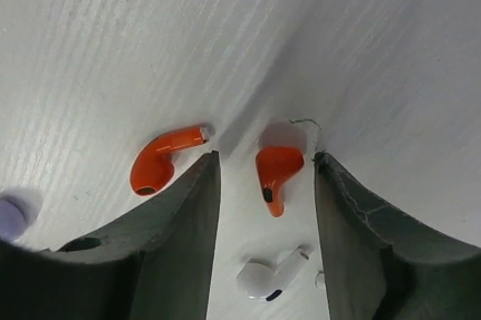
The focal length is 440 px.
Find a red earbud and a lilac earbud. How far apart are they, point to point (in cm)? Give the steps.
Red earbud: at (152, 171), depth: about 14.9 cm
Lilac earbud: at (6, 221), depth: about 17.0 cm
Difference in the image plane: about 6.8 cm
Depth difference = 17.0 - 14.9 = 2.1 cm
Straight-line distance = sqrt(difference in the image plane^2 + depth difference^2) = sqrt(6.8^2 + 2.1^2) = 7.1 cm
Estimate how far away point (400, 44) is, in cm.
12.9
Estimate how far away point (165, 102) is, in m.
0.145
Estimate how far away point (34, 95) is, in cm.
14.8
